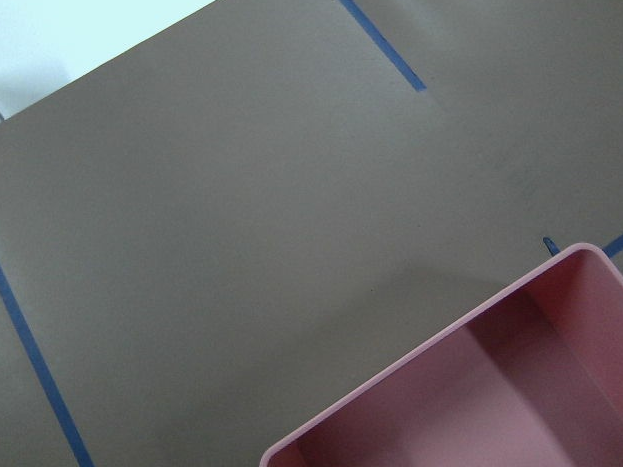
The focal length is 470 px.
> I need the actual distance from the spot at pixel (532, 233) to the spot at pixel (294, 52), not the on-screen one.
Approx. 26.9 cm
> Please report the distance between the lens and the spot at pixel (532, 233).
Approx. 38.7 cm
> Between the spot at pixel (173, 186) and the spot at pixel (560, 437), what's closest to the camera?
The spot at pixel (560, 437)
